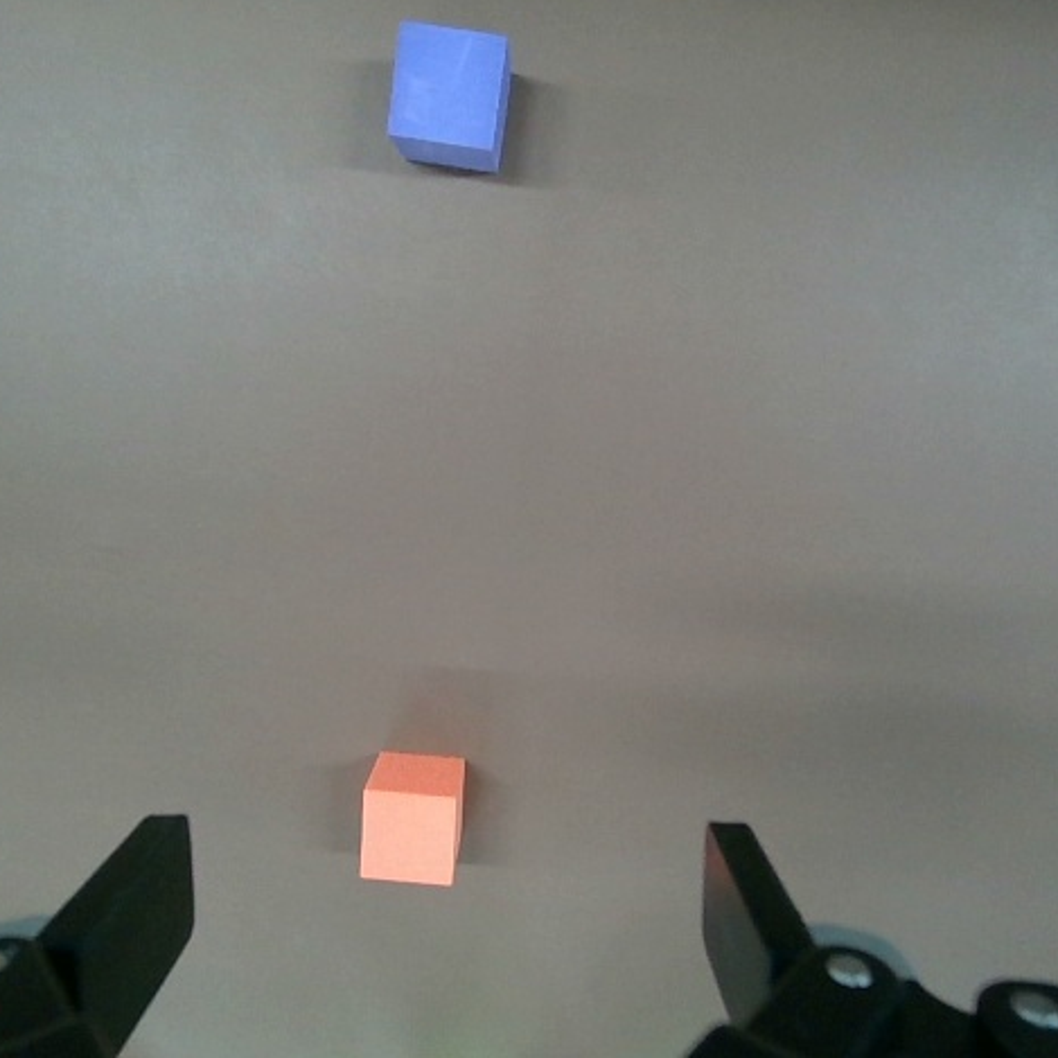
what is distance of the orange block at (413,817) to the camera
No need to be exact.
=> about 0.56 m
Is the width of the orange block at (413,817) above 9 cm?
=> no
